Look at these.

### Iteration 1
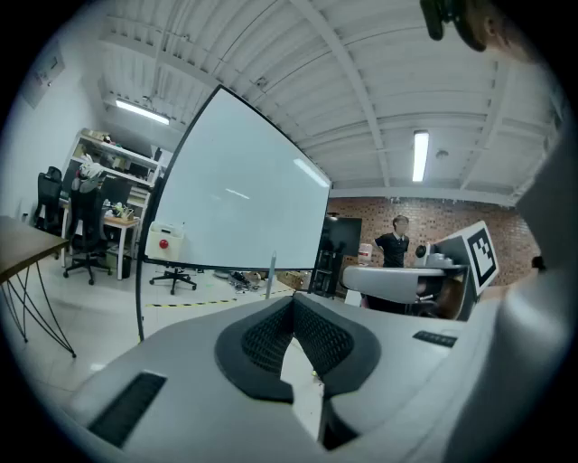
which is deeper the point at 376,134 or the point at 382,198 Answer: point at 382,198

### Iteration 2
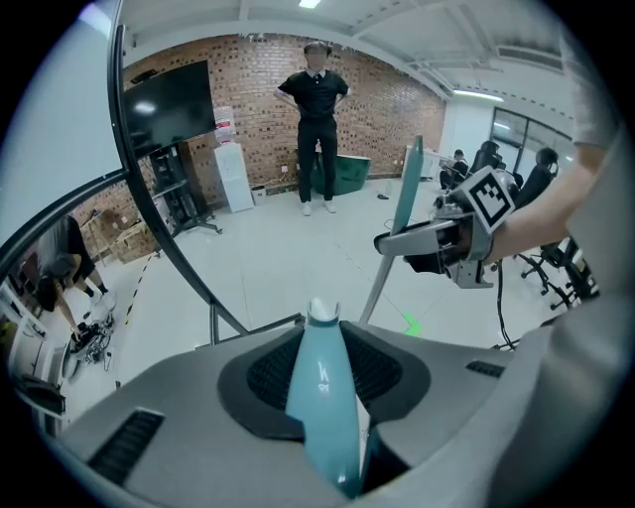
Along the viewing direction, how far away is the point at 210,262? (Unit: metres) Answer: 1.02
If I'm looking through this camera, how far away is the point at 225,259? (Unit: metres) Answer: 1.05
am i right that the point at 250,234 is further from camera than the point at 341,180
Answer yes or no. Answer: No

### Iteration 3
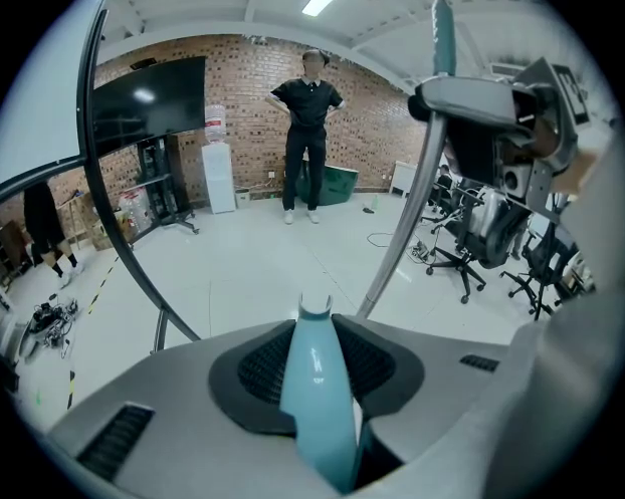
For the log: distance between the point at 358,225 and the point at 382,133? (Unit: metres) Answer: 2.10

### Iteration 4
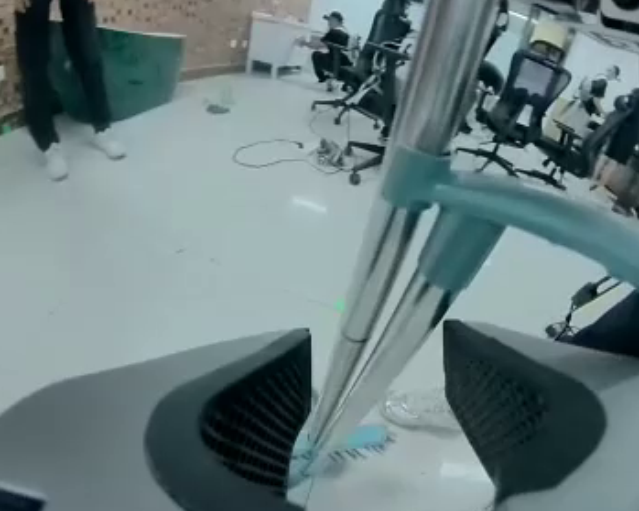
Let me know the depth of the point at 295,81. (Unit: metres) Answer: 2.86
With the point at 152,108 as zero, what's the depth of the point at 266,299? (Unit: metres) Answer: -0.80
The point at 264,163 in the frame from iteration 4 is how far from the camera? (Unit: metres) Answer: 1.34
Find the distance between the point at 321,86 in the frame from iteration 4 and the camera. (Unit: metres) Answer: 2.84
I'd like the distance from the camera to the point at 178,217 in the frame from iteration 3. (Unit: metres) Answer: 1.21
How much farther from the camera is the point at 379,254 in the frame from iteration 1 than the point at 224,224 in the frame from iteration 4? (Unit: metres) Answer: 1.28
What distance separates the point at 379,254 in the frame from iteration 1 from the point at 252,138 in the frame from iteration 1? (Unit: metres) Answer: 2.68
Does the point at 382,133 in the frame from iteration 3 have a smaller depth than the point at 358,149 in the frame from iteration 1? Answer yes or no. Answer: No
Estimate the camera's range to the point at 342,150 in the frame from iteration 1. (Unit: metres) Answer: 2.02
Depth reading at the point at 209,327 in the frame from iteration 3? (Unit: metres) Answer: 0.61
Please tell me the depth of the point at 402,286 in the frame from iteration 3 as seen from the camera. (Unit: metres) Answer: 0.94
